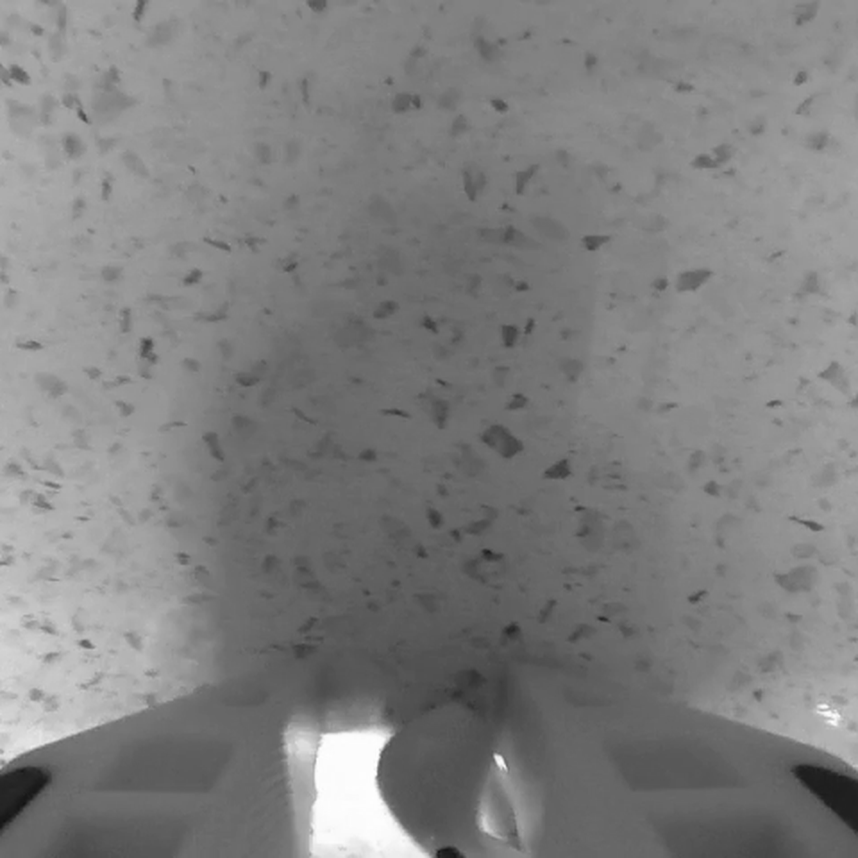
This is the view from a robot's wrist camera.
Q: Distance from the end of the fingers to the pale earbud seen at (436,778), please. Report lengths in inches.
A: 0.4 inches.
